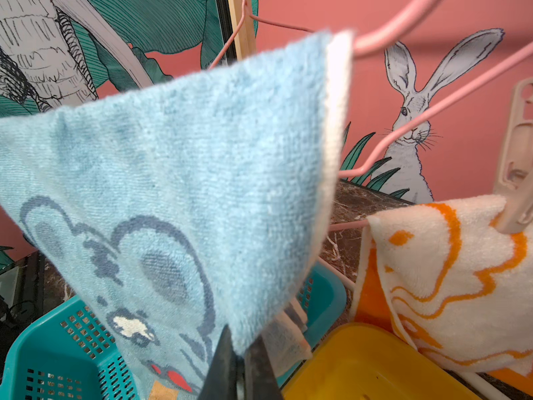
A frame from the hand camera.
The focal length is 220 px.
* **tool tip to the cream towel at (460, 269):** 0.16 m
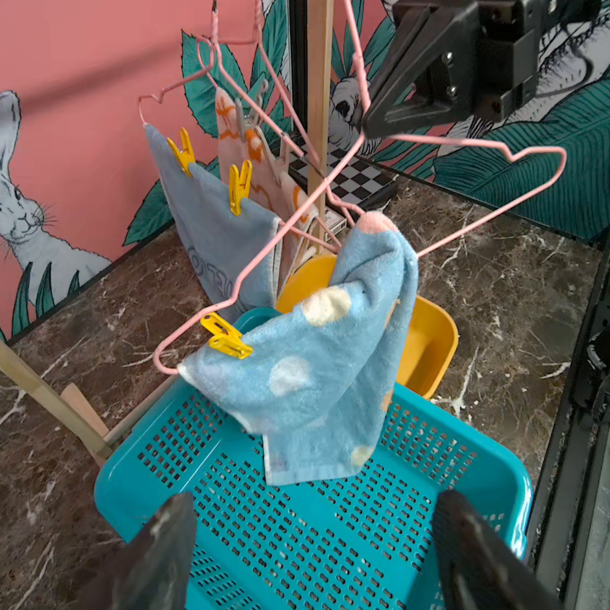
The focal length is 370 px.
* **tool tip to the cream towel at (247, 144):** 0.43 m
